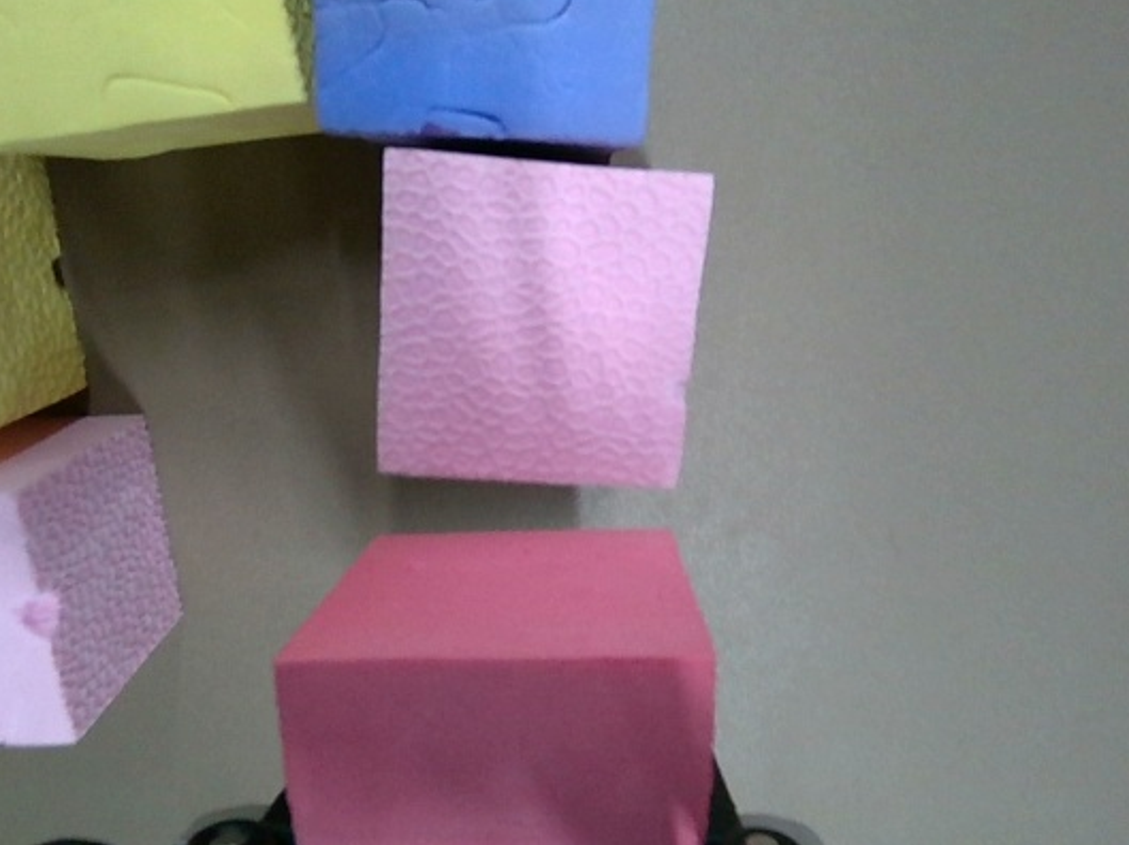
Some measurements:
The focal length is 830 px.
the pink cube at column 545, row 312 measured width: 59 mm
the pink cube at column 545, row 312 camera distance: 154 mm
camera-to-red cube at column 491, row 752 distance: 110 mm
